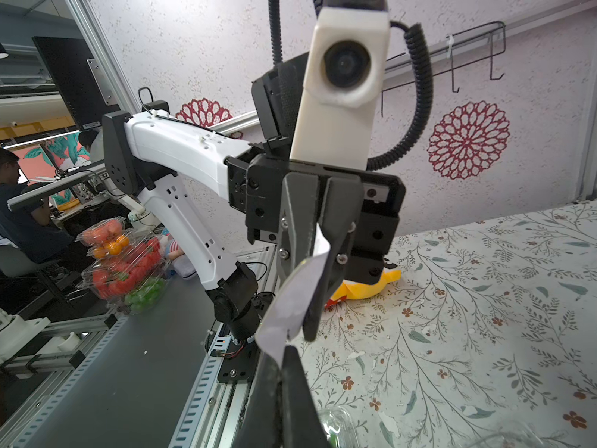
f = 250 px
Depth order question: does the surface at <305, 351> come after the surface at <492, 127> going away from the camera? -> No
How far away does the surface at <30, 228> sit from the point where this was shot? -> The surface at <30, 228> appears at a camera distance of 1691mm.
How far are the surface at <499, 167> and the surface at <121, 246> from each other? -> distance from the surface at <499, 167> to the surface at <121, 246> is roughly 1013mm
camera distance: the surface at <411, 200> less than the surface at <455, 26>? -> No
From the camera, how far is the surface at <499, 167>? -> The camera sees the surface at <499, 167> at a depth of 645mm.
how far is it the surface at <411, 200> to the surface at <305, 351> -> Going straight from the surface at <411, 200> to the surface at <305, 351> covers 471mm.
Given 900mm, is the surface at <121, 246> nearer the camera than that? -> Yes
